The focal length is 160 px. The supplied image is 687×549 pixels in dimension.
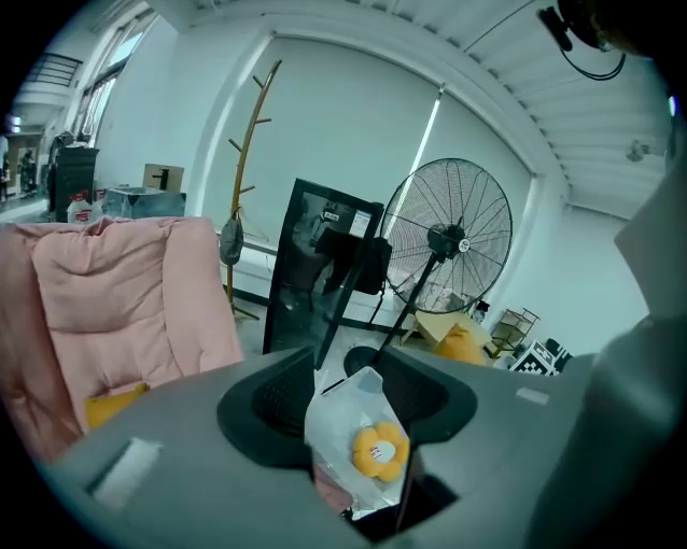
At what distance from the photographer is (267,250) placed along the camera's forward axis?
1.44m

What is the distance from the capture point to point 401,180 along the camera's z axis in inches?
48.62

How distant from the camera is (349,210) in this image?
62.8 centimetres

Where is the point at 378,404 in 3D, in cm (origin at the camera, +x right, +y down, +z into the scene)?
(18.8, 71.2, 74.0)

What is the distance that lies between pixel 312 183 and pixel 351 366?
1.13 metres

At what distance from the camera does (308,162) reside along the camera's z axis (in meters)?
1.10

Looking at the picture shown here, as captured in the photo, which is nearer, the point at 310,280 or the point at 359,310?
the point at 310,280

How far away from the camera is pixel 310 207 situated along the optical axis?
0.61 m

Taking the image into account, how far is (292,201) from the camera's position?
59.3cm

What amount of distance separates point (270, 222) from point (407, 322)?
1587 millimetres

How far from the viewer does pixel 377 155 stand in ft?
3.71

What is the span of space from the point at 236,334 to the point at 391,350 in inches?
13.87

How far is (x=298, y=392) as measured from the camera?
75 millimetres

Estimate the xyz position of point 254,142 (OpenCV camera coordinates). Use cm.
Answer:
(-72.2, -106.1, 98.9)

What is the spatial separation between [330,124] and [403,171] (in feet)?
2.37

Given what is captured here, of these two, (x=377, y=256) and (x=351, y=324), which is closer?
(x=377, y=256)

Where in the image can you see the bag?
[349,424]

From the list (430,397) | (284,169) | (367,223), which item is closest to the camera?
(430,397)
